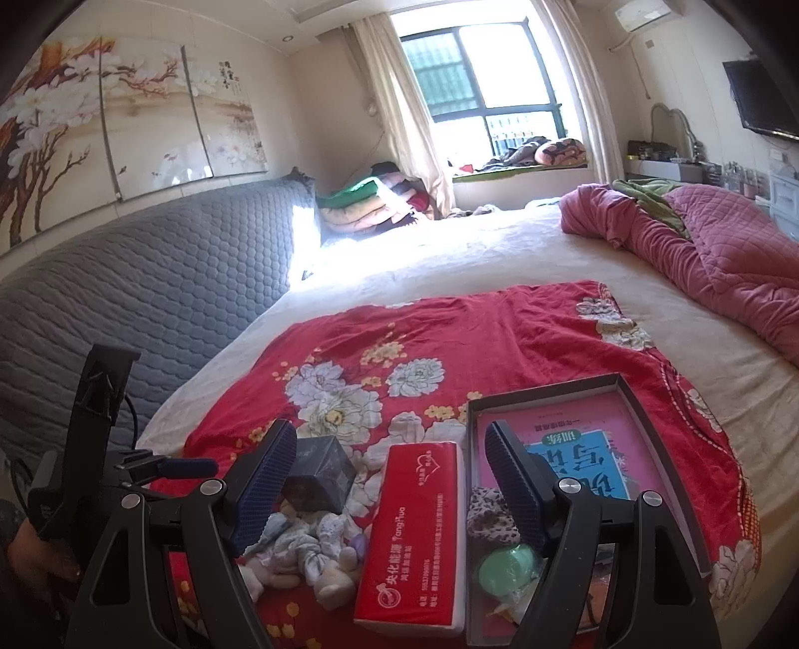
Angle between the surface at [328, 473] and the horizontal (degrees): 84
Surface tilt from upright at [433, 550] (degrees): 85
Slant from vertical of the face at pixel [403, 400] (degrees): 85
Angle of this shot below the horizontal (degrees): 26
